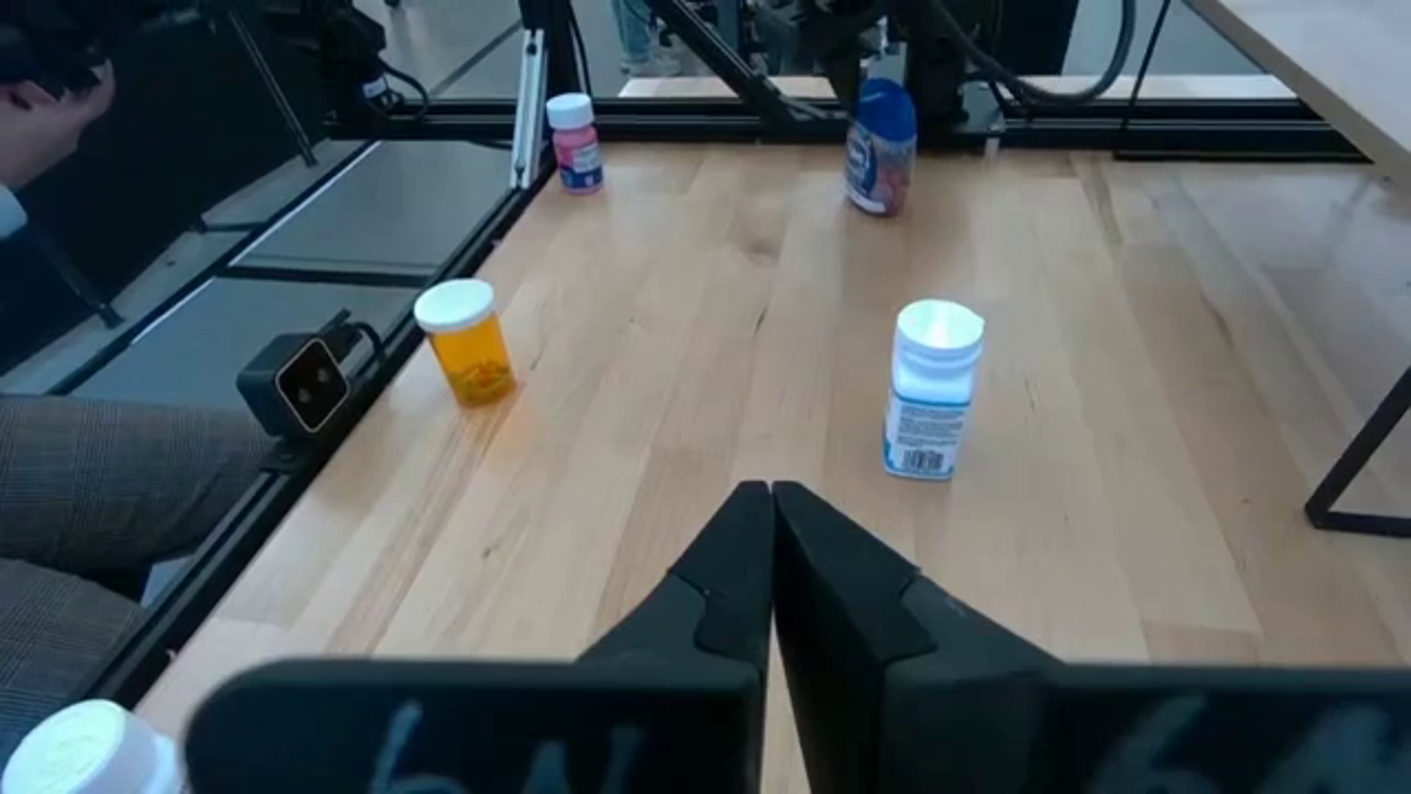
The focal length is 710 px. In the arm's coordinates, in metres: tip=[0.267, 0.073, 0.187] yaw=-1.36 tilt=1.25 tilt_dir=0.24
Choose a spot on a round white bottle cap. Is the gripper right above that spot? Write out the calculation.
Round white bottle cap: pixel (453, 307)
Spot straight below the gripper: below the image
Error right in the image: about -0.164 m
Error up in the image: about 0.273 m
Image right, in the arm's axes = (cos(yaw), sin(yaw)) = (cos(-1.36), sin(-1.36)) = (0.209, -0.978)
Image up, in the arm's axes = (-sin(yaw), cos(yaw)) = (0.978, 0.209)
Move = error right * image right + error up * image up = -0.164 * (0.209, -0.978) + 0.273 * (0.978, 0.209) = (0.233, 0.217) m
New position = tip + move = (0.267, 0.073) + (0.233, 0.217) = (0.500, 0.290) m
Distance to move = sqrt(0.233^2 + 0.217^2) = 0.318 m
Lined up (within 0.02 m)? 0.318 >= 0.02, so no
